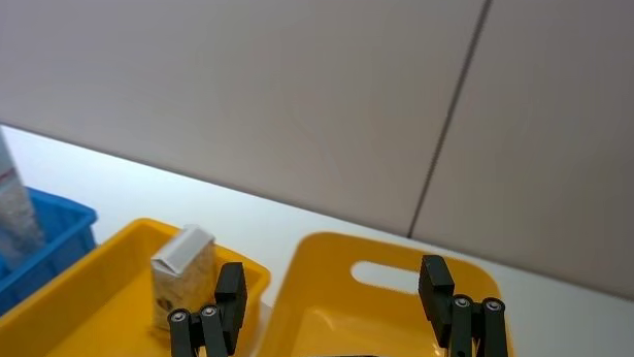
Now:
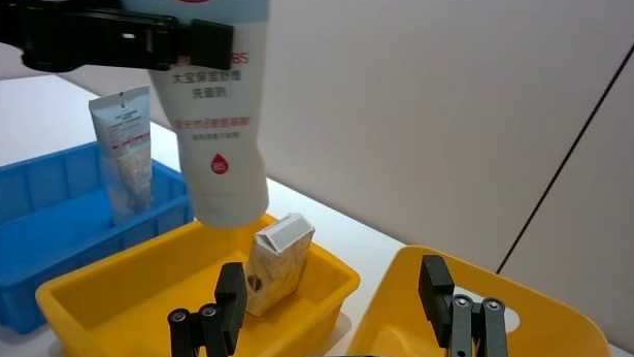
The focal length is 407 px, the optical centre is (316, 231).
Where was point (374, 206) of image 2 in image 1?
[284, 187]
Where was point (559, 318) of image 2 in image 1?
[458, 274]
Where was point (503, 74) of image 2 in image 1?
[376, 41]
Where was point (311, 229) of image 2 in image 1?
[211, 238]
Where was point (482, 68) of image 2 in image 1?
[355, 37]
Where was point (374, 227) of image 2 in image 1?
[289, 206]
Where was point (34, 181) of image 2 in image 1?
out of view
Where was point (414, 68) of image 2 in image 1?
[290, 45]
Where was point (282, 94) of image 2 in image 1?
[164, 88]
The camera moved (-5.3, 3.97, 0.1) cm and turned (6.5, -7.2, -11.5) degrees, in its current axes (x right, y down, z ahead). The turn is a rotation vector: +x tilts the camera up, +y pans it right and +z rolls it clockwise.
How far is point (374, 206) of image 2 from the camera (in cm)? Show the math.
Same point in image 1: (284, 187)
Lens distortion: small
Corrected for the turn = (284, 187) rotated by (-6.5, 7.2, 11.5) degrees = (340, 233)
Disparity in x = 340 − 374 = -34 px
Pixels from centre = 340 − 316 = 24 px
Depth = (focal length × move right − pixels from centre × move ahead) / disparity = (407 × (-5.3) − 24 × 0.1) / (-34) = (-2157.1 − 2.4) / (-34) = -2159.5 / (-34) = 63.5 cm
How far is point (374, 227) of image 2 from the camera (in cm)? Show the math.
Same point in image 1: (289, 206)
Lens distortion: small
Corrected for the turn = (289, 206) rotated by (-6.5, 7.2, 11.5) degrees = (341, 252)
Disparity in x = 341 − 374 = -33 px
Pixels from centre = 341 − 316 = 25 px
Depth = (focal length × move right − pixels from centre × move ahead) / disparity = (407 × (-5.3) − 25 × 0.1) / (-33) = (-2157.1 − 2.5) / (-33) = -2159.6 / (-33) = 65.4 cm
